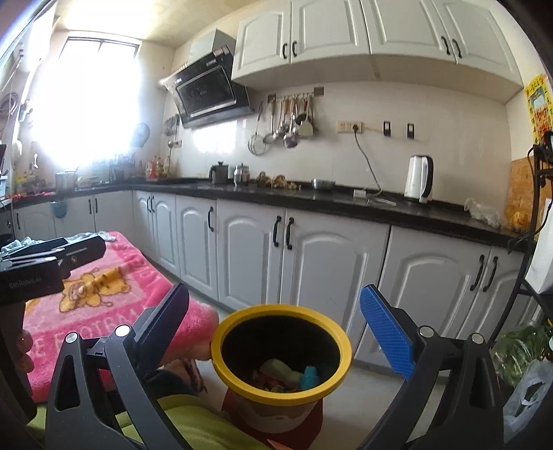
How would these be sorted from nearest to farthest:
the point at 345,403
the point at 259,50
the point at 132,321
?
the point at 132,321 < the point at 345,403 < the point at 259,50

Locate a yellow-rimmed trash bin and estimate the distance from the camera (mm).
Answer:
(225, 367), 291 mm

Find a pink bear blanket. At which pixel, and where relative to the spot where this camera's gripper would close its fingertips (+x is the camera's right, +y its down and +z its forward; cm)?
(104, 287), offset (-40.9, 10.7, 24.0)

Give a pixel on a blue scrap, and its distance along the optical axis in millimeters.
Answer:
[309, 376], 412 millimeters

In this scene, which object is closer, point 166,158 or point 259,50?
point 259,50

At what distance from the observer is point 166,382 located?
0.266m

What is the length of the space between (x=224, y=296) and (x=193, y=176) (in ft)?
4.359

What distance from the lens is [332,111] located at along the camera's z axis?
1.157 m

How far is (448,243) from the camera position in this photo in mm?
502

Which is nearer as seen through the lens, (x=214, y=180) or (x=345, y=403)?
(x=345, y=403)

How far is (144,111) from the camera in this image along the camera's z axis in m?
1.938

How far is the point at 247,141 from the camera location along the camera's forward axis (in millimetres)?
1536

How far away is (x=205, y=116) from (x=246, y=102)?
0.491m

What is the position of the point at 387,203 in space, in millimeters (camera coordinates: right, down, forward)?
(447, -98, 757)

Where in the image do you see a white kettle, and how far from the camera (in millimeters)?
(420, 178), 797 millimeters

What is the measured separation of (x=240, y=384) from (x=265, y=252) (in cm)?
66.0

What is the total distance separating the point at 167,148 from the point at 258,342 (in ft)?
7.887

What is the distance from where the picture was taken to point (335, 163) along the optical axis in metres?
1.213

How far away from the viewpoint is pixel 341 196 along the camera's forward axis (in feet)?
3.028

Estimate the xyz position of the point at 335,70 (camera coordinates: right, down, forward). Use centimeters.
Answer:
(34.7, -90.6, 94.0)

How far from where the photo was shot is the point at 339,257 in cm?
72.3

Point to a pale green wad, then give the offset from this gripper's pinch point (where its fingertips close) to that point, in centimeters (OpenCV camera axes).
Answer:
(277, 368), offset (0.4, 32.1, 32.7)
